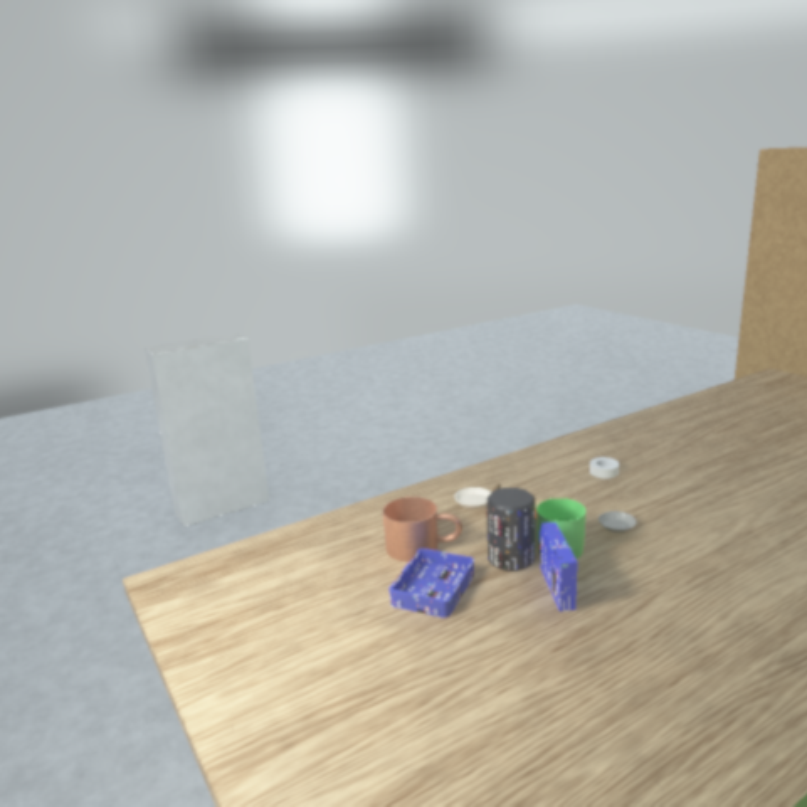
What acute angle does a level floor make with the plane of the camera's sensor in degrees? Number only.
71
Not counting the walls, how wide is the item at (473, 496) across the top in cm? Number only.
6.6
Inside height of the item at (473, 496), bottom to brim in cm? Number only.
0.9
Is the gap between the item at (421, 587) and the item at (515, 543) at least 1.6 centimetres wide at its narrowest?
yes
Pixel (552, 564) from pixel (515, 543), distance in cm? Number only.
7.3
